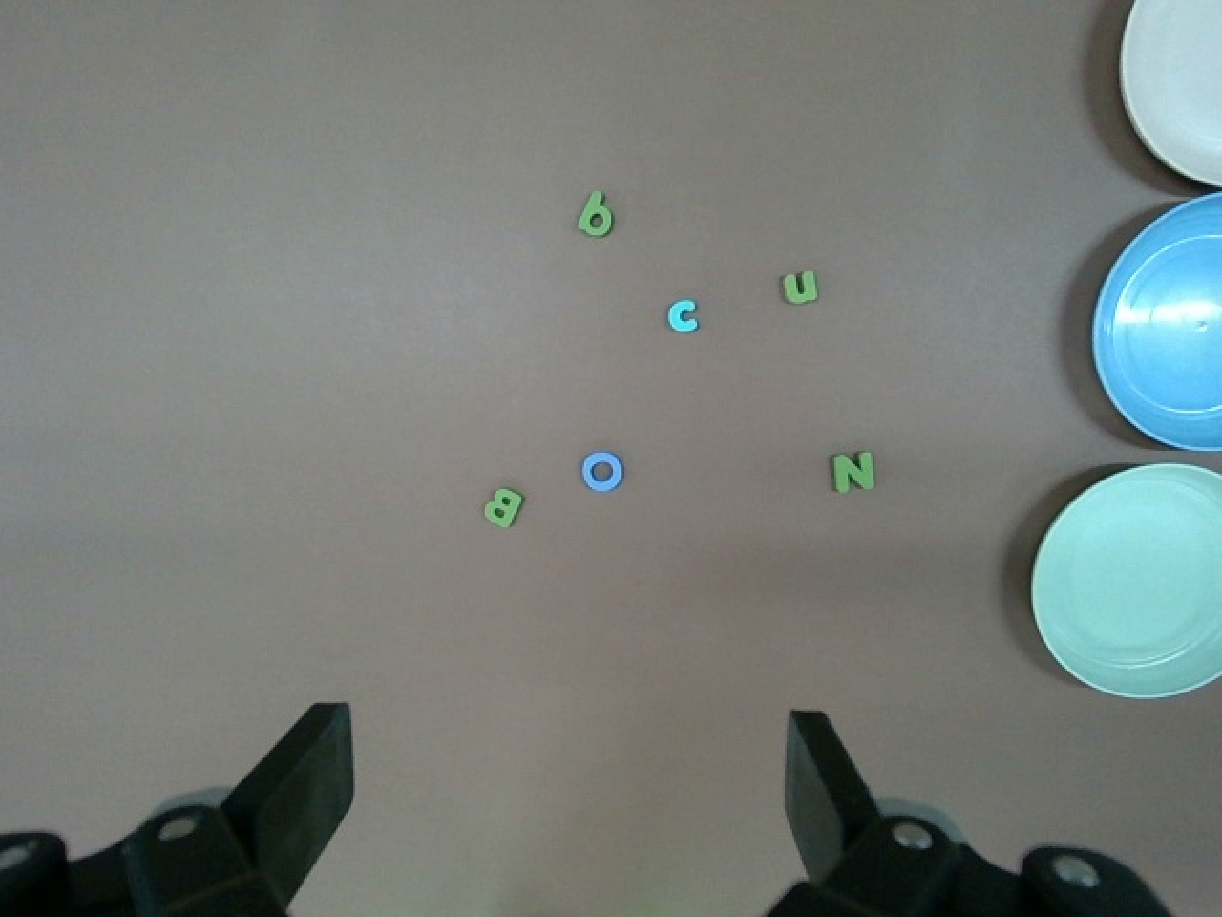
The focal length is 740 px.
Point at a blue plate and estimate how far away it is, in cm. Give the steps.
Position in the image: (1159, 300)
Edge pixels: (1158, 218), (1158, 438)
Size in the image = 438 - 218 = 220 px
Physical size ≈ 17.1 cm
Distance = focal length × physical size / size in the image = 740 × 17.1 / 220 = 57.5 cm
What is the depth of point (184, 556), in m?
0.646
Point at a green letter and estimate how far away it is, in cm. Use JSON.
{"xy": [596, 220], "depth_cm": 59.4}
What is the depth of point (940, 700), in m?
0.645
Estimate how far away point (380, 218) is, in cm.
59.9
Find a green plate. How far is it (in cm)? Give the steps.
Position in the image: (1127, 581)
Edge pixels: (1126, 470), (1126, 696)
Size in the image = 696 - 470 = 226 px
Physical size ≈ 19.2 cm
Distance = focal length × physical size / size in the image = 740 × 19.2 / 226 = 62.9 cm
